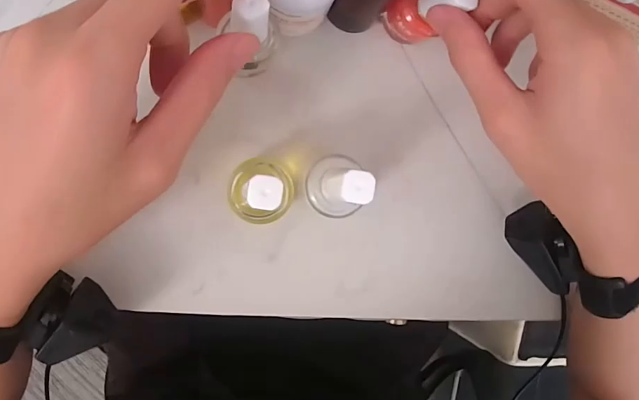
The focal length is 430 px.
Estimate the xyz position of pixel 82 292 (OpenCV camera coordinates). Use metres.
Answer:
(-0.123, 0.045, 0.196)

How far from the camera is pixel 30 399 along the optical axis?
93.3 centimetres

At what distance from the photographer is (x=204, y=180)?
0.238 meters

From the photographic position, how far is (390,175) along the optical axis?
0.840 ft

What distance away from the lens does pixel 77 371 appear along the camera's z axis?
3.052 feet

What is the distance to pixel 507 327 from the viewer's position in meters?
0.475

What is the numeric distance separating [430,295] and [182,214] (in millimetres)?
159

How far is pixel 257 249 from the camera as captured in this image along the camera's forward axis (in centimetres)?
24.5

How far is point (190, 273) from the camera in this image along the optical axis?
24.0 cm

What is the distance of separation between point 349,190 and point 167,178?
2.79 inches

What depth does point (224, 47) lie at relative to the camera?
157mm

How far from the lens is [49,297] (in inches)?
7.32

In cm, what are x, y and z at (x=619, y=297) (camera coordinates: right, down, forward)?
(16.4, 4.6, 18.8)

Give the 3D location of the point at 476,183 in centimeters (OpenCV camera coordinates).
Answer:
(10.2, -1.3, 26.8)
